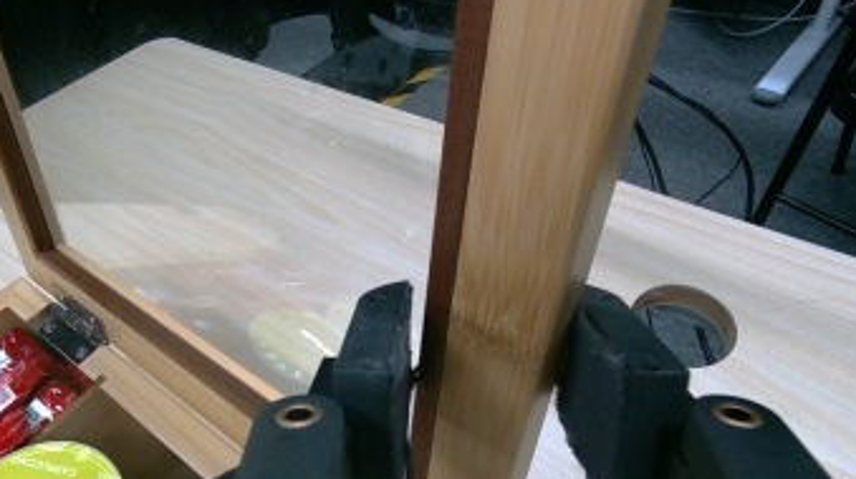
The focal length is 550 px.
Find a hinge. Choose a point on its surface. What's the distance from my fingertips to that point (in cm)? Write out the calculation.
Where the fingertips would meet: at (479, 321), depth ≈ 11.2 cm
Hinge: at (69, 328), depth ≈ 21.5 cm
Forward = object depth − fingertip depth = 21.5 − 11.2 = 10.3 cm
Right of the fingertips ≈ -15.3 cm
Down from the fingertips ≈ 0.9 cm
Total distance = √(forward² + right² + down²) = √(10.3² + (-15.3)² + 0.9²) = 18.5 cm
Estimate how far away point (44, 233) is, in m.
0.215
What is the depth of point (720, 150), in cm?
130.6
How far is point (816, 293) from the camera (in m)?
0.276
